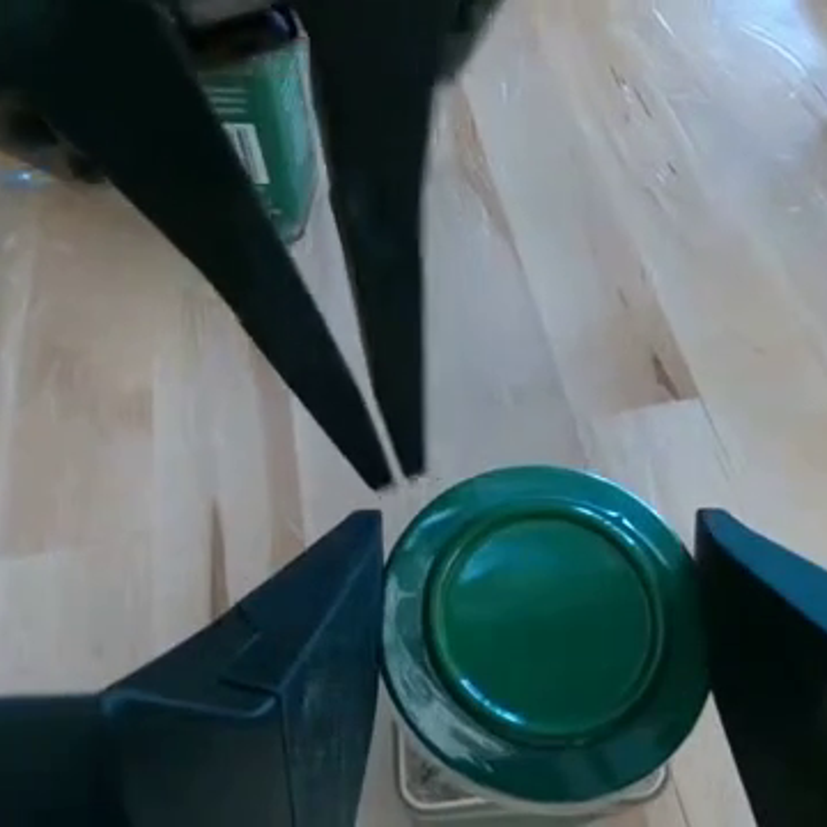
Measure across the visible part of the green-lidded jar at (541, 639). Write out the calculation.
Real span ≈ 3.9 cm
Edges: (384, 639), (701, 639)
Span in the image = 701 - 384 = 317 px
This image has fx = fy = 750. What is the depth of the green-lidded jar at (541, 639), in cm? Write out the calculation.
Distance from the camera = focal length * real span / span in the image = 750 * 3.9 / 317 = 9.2 cm
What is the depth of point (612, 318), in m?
0.249
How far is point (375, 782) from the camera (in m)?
0.177
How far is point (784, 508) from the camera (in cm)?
21.6
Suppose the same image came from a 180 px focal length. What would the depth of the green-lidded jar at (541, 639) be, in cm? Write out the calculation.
Distance from the camera = focal length * real span / span in the image = 180 * 3.9 / 317 = 2.2 cm
